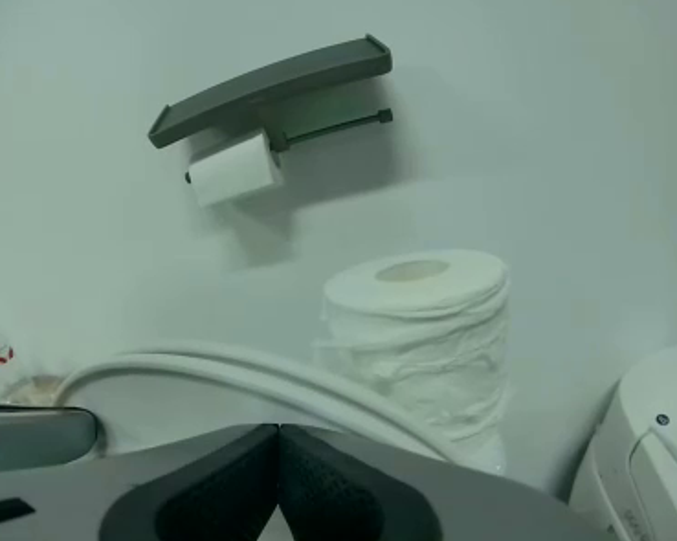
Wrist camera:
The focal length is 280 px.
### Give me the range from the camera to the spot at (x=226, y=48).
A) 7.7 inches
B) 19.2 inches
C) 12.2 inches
C) 12.2 inches

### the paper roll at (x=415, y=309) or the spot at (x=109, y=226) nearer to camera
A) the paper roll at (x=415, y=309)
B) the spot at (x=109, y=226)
A) the paper roll at (x=415, y=309)

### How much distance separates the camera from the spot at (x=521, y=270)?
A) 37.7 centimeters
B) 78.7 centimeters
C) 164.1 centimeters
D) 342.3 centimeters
A) 37.7 centimeters

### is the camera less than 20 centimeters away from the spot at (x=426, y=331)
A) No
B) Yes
B) Yes

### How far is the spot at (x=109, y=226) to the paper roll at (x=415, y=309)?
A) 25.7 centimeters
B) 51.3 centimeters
B) 51.3 centimeters

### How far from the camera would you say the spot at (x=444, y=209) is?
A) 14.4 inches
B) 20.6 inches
A) 14.4 inches

